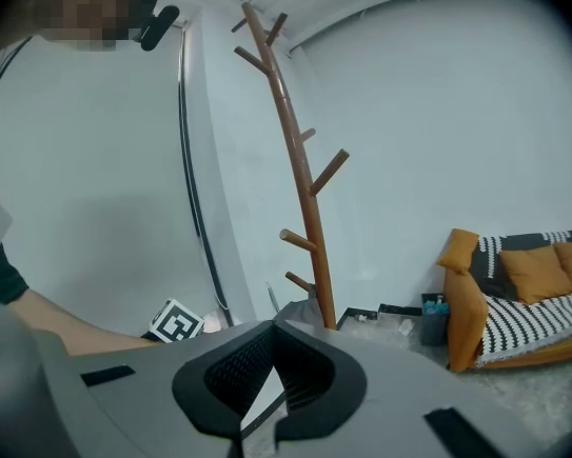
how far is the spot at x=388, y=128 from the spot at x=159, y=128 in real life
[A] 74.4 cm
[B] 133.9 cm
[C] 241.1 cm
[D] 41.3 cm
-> [B]
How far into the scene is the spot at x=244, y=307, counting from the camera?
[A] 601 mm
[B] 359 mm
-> [A]
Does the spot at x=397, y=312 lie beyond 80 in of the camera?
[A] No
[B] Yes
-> [A]
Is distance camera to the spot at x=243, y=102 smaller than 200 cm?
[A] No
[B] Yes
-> [B]
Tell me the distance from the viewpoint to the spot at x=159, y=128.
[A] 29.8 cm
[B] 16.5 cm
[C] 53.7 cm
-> [C]
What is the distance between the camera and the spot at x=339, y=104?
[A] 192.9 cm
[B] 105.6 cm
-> [B]
